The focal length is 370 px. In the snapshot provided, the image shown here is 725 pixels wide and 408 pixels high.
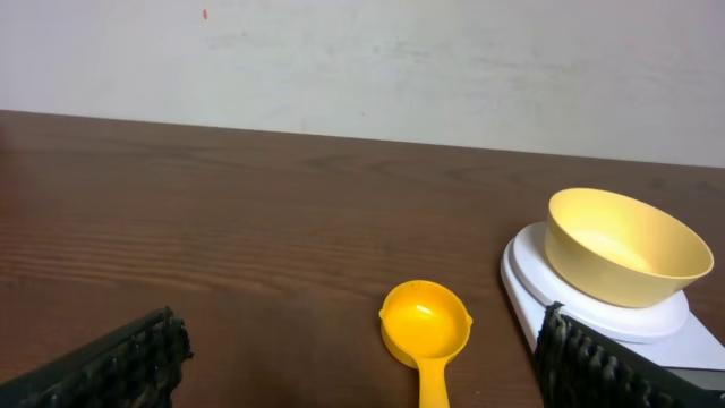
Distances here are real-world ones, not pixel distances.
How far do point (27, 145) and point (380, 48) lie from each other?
48.7cm

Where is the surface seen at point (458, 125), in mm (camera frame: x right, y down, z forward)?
(152, -130, 603)

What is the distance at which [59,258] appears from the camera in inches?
12.33

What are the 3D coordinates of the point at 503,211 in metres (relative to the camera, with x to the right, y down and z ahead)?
(0.170, 0.008, 0.452)

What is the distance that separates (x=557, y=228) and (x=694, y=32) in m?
0.50

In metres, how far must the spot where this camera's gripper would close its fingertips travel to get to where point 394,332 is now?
0.20

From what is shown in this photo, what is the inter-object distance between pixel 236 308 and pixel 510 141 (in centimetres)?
51.7

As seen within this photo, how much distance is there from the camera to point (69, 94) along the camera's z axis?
557 millimetres

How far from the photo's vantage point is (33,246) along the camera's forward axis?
321 mm

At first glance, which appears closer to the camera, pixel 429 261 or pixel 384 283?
pixel 384 283

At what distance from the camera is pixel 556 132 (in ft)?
2.02

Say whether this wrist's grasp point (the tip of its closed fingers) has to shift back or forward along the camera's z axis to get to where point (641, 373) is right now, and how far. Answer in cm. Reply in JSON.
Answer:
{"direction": "back", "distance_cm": 3.0}

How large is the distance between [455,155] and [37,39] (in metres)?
0.63

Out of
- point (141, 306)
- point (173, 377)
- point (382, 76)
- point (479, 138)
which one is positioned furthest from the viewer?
point (479, 138)

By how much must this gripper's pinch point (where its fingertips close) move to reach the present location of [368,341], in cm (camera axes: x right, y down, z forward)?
(0.3, 6.9, 18.1)

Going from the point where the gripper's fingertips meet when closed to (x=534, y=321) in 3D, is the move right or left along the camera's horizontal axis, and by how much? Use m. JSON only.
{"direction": "right", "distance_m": 0.130}

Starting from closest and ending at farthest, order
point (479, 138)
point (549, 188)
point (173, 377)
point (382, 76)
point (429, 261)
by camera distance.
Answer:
1. point (173, 377)
2. point (429, 261)
3. point (549, 188)
4. point (382, 76)
5. point (479, 138)

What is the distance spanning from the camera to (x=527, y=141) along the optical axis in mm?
623

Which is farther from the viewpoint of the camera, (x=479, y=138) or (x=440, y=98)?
(x=479, y=138)

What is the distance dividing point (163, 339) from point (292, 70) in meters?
0.52

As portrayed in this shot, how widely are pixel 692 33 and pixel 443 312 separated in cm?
59.8

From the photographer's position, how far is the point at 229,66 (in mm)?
543

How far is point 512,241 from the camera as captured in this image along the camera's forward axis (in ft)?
1.13

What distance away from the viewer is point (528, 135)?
2.028 ft

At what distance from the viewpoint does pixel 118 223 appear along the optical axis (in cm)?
36.0

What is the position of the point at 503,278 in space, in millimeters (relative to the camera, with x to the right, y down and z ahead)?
(123, 66, 328)

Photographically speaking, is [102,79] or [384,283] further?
[102,79]
